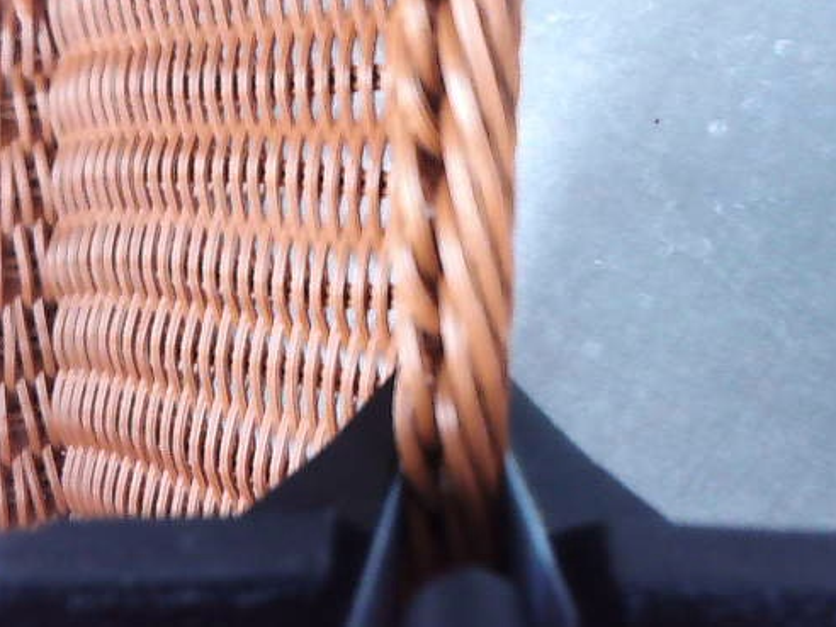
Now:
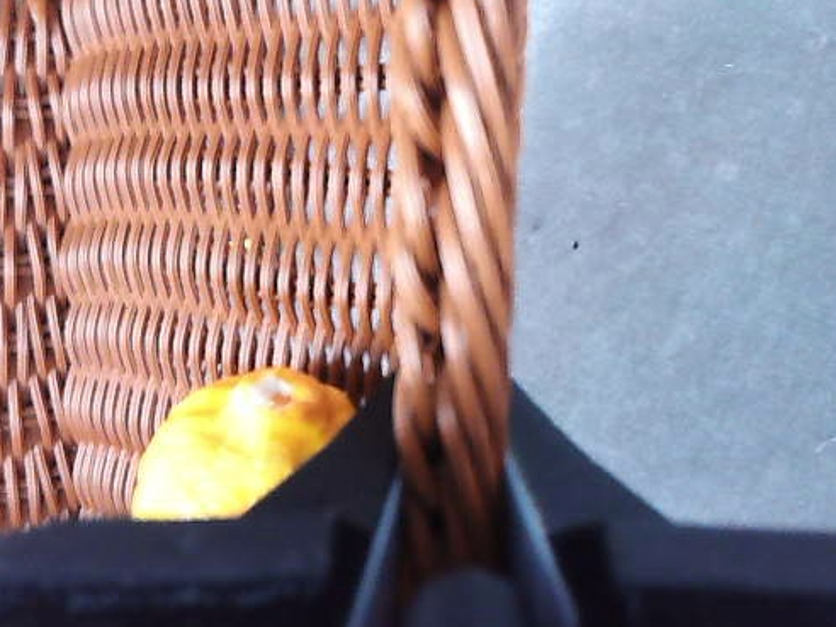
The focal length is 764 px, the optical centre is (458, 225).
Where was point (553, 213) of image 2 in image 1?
hidden
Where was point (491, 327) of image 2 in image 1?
moved
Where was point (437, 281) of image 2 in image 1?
moved
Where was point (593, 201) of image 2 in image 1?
hidden
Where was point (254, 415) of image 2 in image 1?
hidden
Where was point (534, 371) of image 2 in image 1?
hidden
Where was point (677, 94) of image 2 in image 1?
[555, 280]
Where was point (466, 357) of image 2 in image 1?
moved
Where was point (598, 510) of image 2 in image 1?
on the gripper
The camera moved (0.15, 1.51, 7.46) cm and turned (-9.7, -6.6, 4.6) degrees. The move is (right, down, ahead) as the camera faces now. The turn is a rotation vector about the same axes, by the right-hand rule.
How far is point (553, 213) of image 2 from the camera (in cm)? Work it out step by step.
Match in image 1: hidden, so can't triangulate
Estimated depth ≈ 41.3 cm
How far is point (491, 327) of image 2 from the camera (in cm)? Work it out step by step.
Match in image 1: it moved, so can't triangulate
Estimated depth ≈ 9.1 cm
